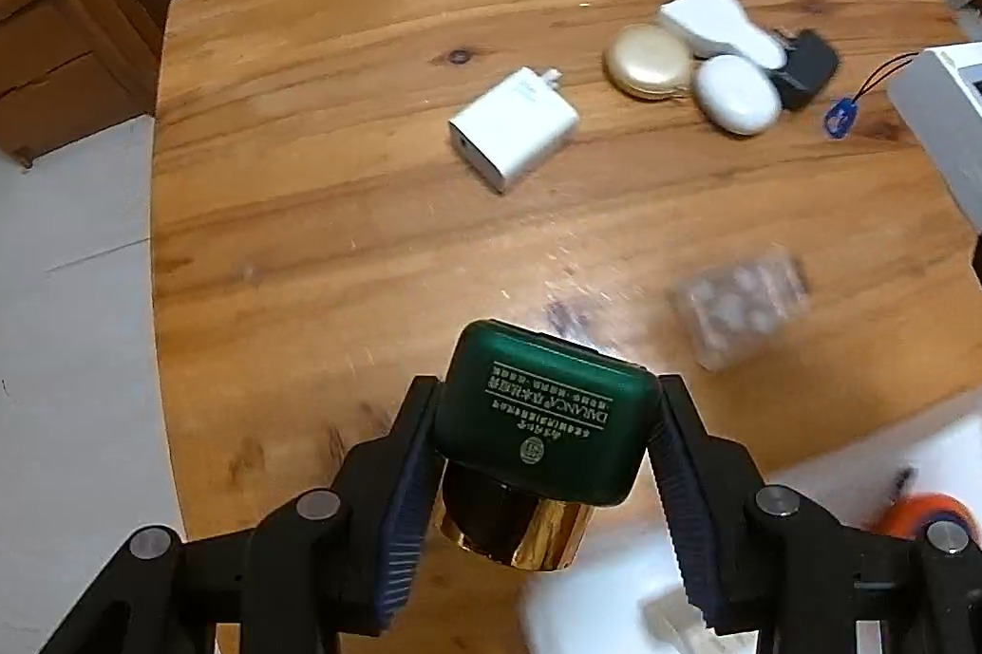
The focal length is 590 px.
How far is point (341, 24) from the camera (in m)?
0.351
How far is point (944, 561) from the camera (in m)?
0.057
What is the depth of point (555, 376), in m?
0.095
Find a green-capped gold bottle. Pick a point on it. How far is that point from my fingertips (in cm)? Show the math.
Where the fingertips would meet: at (543, 395), depth ≈ 13.1 cm
Green-capped gold bottle: at (543, 424), depth ≈ 9.4 cm
Forward = object depth - fingertip depth = 9.4 - 13.1 = -3.7 cm
Right of the fingertips ≈ 0.0 cm
Down from the fingertips ≈ -0.5 cm
Total distance = sqrt(forward^2 + right^2 + down^2) = sqrt((-3.7)^2 + 0.0^2 + (-0.5)^2) = 3.7 cm
